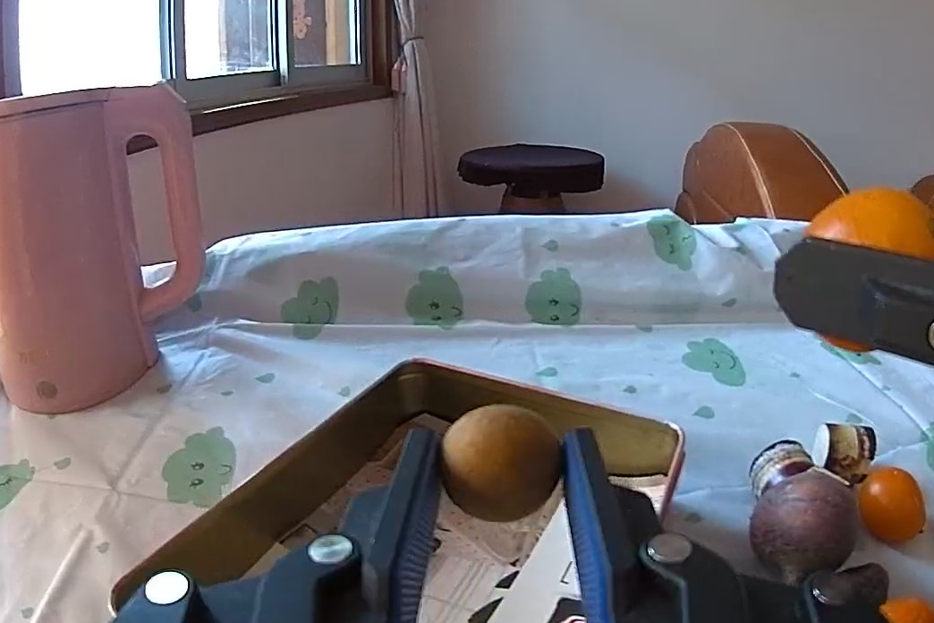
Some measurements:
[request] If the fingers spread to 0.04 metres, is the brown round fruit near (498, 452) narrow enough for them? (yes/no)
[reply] Yes
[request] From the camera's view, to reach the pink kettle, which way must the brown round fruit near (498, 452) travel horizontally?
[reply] left
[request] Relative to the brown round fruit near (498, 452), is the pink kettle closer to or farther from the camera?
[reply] farther
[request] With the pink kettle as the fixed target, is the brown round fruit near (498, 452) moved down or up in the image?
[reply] up
